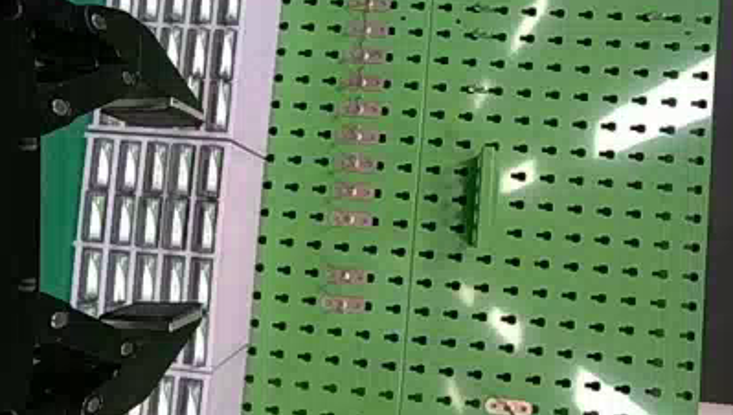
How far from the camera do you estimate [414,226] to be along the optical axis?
0.693m

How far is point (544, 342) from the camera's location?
663mm

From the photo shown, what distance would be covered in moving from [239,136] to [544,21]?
0.563m

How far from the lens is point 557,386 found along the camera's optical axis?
0.657 metres

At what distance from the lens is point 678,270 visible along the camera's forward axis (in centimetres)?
65.2

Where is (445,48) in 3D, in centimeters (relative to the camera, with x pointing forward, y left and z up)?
(71.1, -14.1, 28.4)

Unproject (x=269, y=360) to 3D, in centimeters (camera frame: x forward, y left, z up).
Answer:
(69.8, 17.2, -27.2)

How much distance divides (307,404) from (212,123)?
49.4 centimetres

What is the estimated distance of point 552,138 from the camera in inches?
26.96

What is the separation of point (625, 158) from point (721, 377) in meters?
0.453

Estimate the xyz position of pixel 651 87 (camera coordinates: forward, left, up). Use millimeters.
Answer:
(676, -493, 209)

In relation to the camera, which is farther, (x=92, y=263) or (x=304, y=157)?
(x=304, y=157)

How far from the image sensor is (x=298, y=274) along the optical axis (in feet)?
2.312

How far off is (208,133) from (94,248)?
0.235 metres

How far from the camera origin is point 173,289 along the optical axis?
56.2cm

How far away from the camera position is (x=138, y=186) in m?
0.571

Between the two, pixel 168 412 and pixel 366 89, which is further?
pixel 366 89

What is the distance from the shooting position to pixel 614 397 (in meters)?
0.648

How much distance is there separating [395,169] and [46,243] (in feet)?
1.725

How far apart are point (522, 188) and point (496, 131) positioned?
109 mm

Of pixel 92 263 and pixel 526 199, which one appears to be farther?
pixel 526 199
